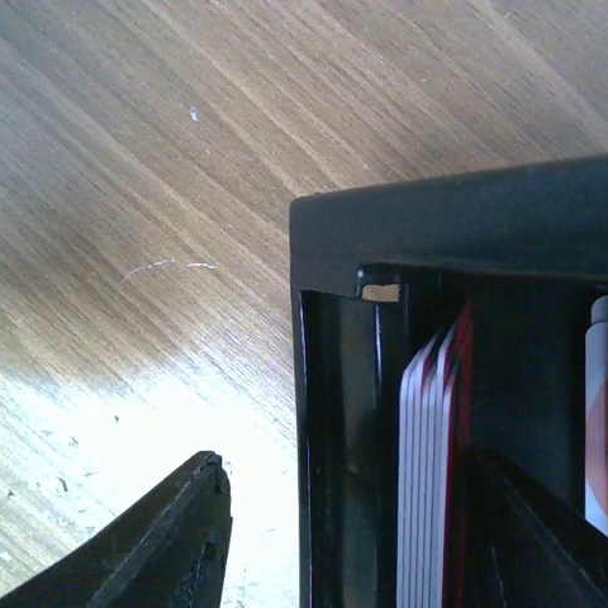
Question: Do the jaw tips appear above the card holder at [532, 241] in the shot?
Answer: No.

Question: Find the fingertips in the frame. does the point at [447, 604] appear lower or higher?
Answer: The point at [447, 604] is lower in the frame.

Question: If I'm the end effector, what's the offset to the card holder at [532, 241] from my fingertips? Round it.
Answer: About 1 in to the right, 2 in up and 1 in back.

